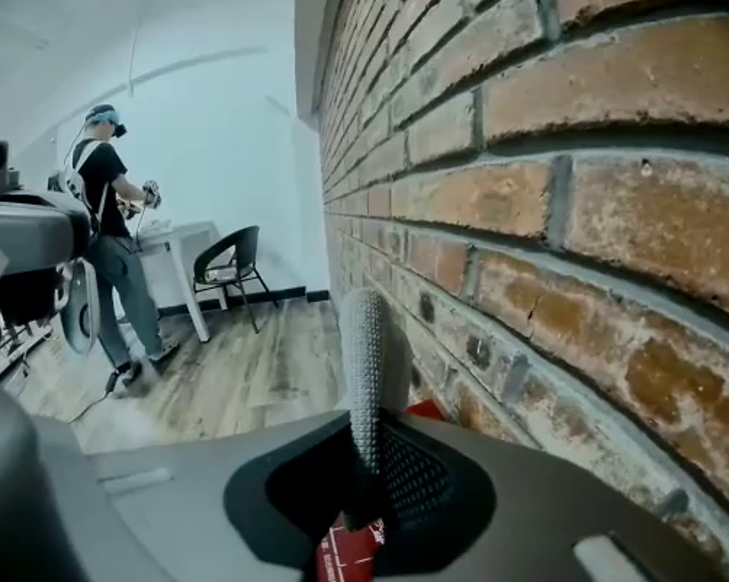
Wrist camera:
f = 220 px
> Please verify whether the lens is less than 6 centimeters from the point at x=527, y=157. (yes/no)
no
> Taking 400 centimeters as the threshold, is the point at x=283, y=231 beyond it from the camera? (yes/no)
no
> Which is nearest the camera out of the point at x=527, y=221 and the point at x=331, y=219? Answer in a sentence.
Between the point at x=331, y=219 and the point at x=527, y=221, the nearer to the camera turns out to be the point at x=527, y=221.
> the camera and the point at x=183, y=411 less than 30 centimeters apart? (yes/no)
no
